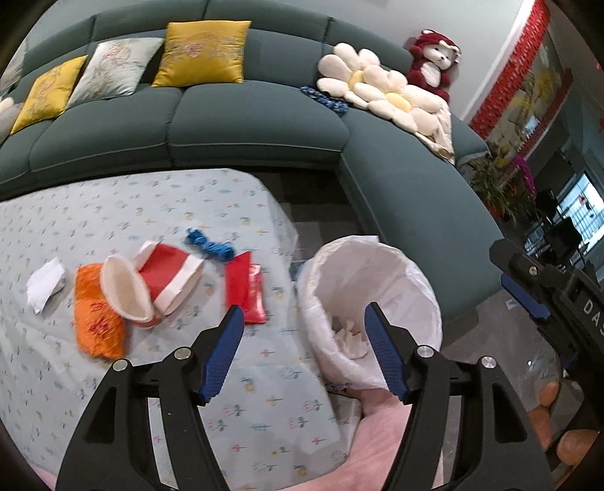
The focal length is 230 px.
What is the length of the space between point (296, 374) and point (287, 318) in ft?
0.253

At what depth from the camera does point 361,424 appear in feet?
0.853

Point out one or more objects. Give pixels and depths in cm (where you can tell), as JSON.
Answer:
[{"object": "orange wrapper", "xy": [98, 321]}, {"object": "white-lined bin", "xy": [411, 272], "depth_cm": 39.5}, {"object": "red packet", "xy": [245, 291], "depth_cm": 27.1}, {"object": "patterned tablecloth", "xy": [113, 211], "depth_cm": 31.0}, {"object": "white paper scrap", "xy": [45, 284]}, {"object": "blue string", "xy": [210, 246]}]

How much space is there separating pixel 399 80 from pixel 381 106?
324 mm

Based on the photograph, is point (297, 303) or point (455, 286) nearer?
point (297, 303)

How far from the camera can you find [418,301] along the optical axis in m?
0.388

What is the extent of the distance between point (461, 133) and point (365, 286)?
1.276m

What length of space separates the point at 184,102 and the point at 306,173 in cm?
74.1

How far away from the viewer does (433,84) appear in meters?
1.208

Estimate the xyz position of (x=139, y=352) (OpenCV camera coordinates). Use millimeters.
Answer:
(-204, 134, 215)

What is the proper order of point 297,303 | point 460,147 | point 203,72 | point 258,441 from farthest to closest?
point 460,147 > point 203,72 > point 297,303 > point 258,441

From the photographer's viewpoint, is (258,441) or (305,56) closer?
(258,441)

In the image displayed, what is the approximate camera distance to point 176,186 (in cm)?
38.4

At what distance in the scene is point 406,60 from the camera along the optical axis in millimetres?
1140

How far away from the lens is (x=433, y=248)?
59.1 cm

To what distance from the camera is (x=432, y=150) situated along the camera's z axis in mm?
933

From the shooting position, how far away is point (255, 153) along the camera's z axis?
796 millimetres

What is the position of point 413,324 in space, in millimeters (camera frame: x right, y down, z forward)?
(209, 149, 388)
